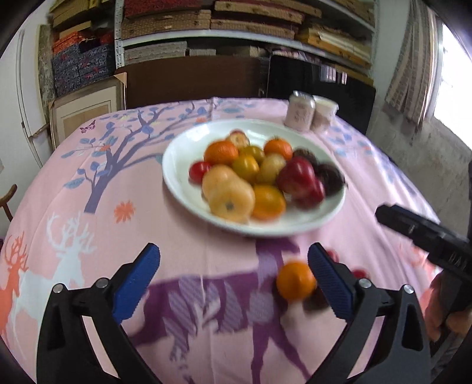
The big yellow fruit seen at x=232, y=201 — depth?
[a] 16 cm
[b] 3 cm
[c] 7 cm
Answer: [a]
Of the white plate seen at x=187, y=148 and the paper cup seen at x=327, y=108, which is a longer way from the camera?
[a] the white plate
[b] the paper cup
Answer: [b]
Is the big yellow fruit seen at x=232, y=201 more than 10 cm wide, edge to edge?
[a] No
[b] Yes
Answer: [a]
